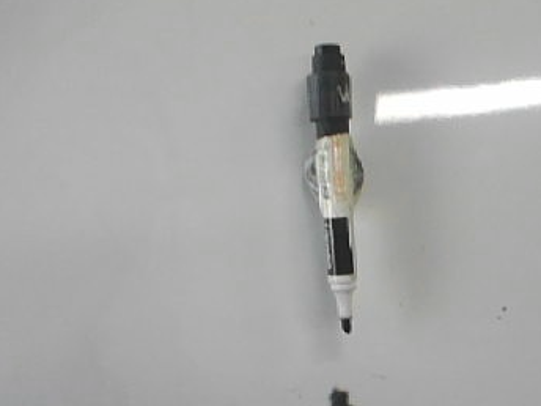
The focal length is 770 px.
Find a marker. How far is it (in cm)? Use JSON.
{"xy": [332, 169], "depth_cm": 37.2}
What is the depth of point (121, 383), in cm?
41.4
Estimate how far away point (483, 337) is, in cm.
40.9
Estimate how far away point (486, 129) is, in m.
0.393
